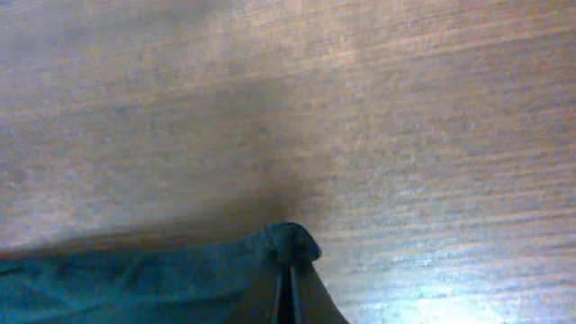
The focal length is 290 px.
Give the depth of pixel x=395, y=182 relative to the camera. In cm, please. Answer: 12.6 centimeters
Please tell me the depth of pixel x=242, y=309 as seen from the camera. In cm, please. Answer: 5.9 centimeters
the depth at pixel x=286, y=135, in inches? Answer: 5.2 inches
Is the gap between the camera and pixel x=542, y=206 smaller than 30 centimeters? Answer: yes
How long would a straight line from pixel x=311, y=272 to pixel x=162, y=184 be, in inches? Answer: 3.5 inches
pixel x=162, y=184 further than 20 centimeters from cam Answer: no
